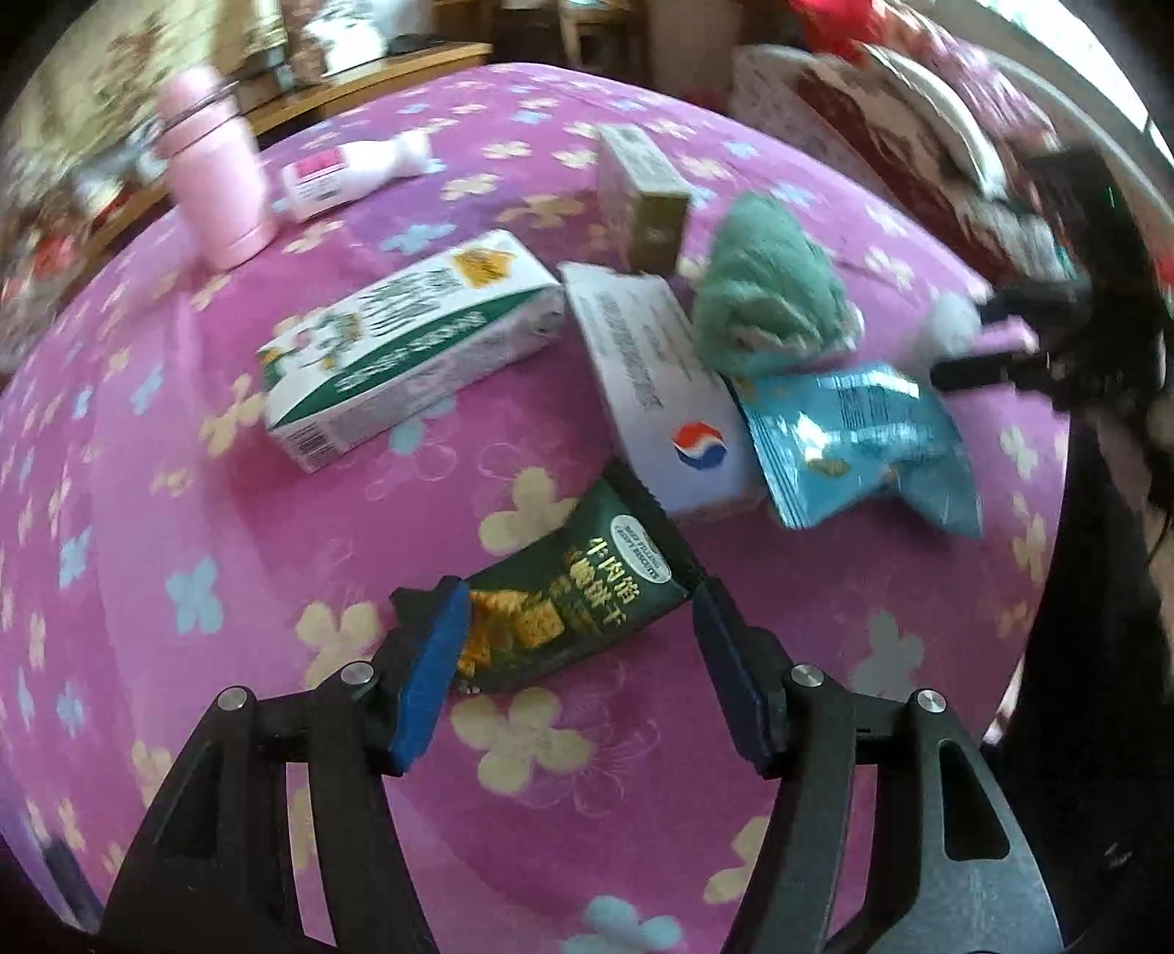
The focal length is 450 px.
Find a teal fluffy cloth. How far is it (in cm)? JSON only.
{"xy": [772, 306], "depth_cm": 12.6}
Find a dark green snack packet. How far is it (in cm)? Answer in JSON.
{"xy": [617, 564], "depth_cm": 12.5}
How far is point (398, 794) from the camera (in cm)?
10.9
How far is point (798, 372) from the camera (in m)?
0.169
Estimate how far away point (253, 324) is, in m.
0.202
